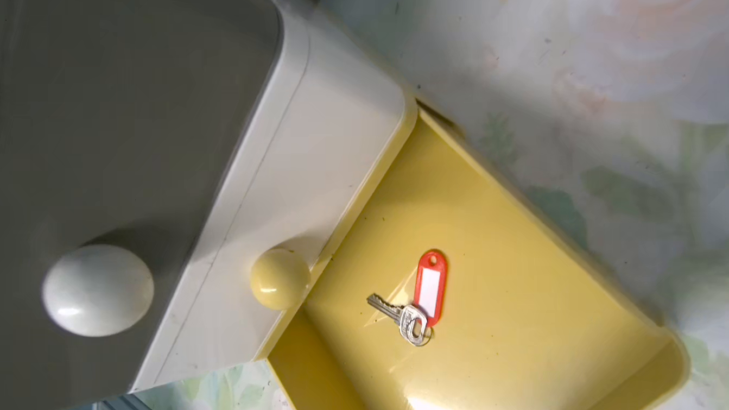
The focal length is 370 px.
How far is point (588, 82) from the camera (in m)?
0.202
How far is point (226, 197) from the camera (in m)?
0.146
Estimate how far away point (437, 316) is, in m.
0.250
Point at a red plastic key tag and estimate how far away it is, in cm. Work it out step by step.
Location: (429, 291)
Edges: (426, 314), (435, 250)
Apparent size = sqrt((435 - 426)**2 + (314 - 250)**2) = 65 px
Real size ~ 4.2 cm
Distance from the camera = focal length * real size / apparent size = 370 * 4.2 / 65 = 23.9 cm
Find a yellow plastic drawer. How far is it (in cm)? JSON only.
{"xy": [545, 361], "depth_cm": 21.3}
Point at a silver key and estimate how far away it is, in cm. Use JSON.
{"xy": [411, 319], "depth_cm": 26.1}
